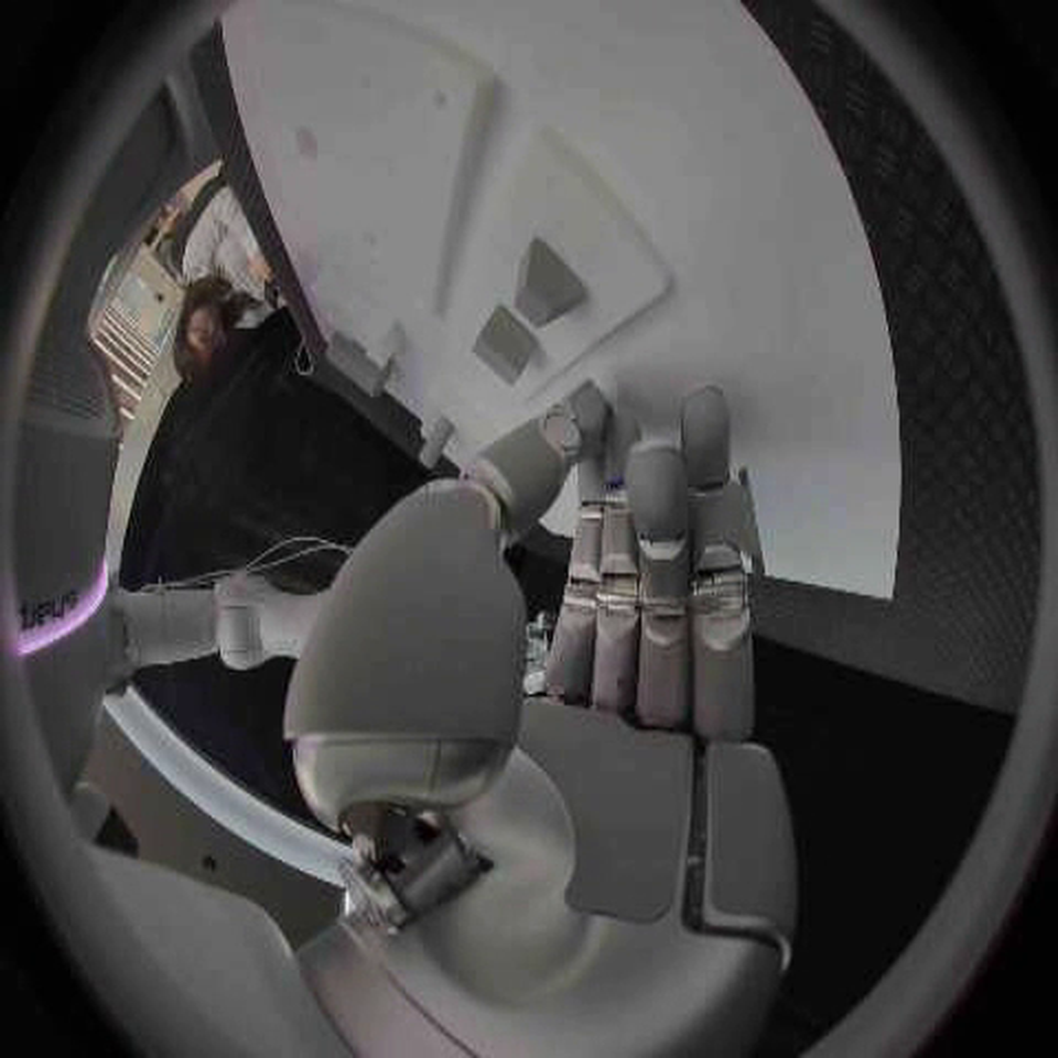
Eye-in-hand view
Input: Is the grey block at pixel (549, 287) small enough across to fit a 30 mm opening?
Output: Yep
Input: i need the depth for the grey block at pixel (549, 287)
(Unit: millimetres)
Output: 76
